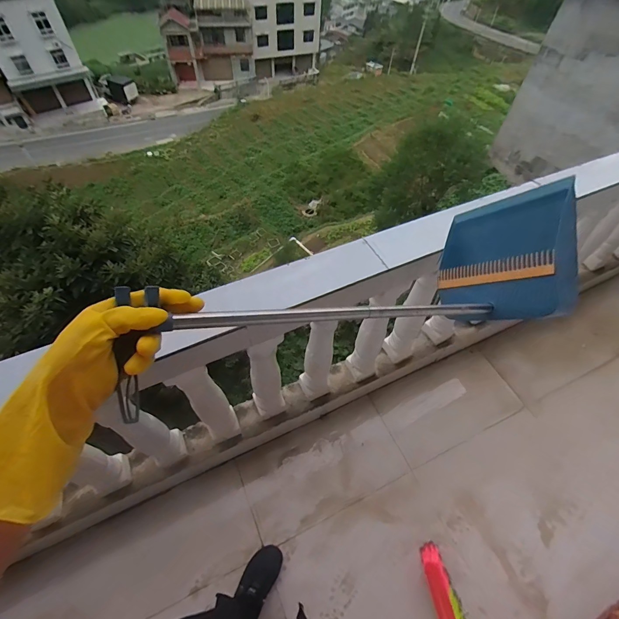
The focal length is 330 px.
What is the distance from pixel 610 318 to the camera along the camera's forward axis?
1.80 m

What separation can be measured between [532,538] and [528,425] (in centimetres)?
41.9

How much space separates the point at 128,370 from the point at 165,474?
101.4cm

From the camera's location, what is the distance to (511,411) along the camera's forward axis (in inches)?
56.68

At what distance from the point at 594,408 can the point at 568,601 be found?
0.73 m

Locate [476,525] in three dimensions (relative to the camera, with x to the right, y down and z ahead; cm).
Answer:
(59.5, 77.1, 119.1)

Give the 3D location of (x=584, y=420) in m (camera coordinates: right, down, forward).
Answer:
(1.155, 0.467, 1.401)

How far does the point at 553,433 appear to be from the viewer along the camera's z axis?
138.5 centimetres

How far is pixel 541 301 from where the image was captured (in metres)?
0.59

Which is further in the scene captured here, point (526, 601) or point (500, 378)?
point (500, 378)

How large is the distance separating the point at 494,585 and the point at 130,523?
1.29 meters

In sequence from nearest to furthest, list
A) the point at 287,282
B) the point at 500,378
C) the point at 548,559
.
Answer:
the point at 287,282 < the point at 548,559 < the point at 500,378

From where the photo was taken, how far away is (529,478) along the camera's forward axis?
128.9cm

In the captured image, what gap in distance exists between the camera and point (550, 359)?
1.56 m

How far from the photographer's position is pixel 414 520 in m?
1.21

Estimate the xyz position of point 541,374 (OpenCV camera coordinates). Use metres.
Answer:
(1.055, 0.297, 1.516)

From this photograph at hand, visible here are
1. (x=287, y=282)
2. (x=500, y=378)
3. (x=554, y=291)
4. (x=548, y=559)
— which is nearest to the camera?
(x=554, y=291)

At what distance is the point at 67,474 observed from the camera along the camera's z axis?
316mm

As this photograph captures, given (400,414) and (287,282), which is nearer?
(287,282)

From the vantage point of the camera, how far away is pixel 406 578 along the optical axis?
111.7 centimetres

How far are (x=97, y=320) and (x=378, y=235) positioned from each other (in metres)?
0.68

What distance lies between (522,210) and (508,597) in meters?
1.23

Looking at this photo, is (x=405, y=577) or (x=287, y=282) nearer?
(x=287, y=282)
